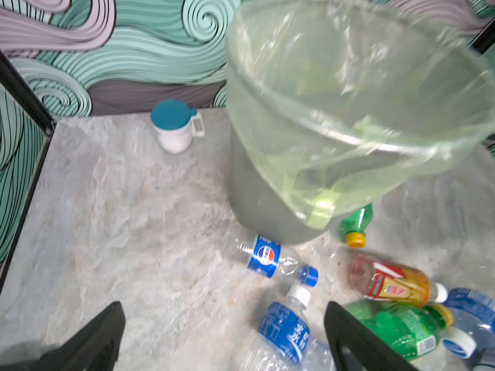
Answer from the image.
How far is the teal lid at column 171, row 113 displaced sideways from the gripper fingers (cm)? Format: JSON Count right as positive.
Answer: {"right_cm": -10.7}
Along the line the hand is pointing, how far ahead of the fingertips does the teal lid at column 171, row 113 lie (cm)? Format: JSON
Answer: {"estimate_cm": 41.1}
